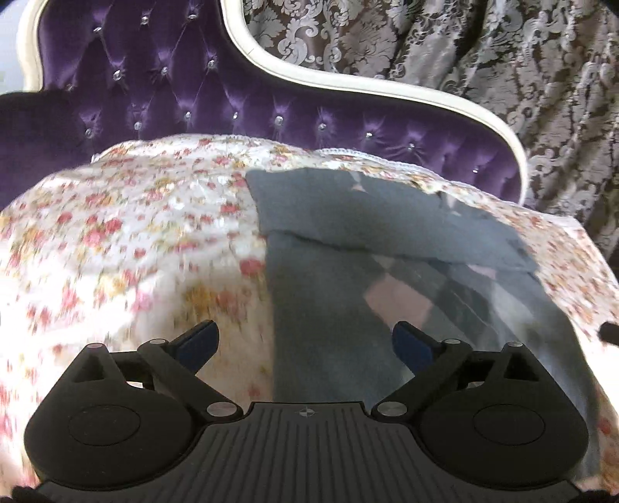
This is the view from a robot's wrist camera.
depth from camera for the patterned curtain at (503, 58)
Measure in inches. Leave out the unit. 16.5
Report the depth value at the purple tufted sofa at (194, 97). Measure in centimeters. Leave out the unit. 46.8
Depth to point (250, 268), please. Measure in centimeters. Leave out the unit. 25.0
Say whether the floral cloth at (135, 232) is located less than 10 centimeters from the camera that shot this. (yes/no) no
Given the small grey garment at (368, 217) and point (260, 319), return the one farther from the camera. small grey garment at (368, 217)
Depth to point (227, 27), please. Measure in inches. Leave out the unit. 16.7
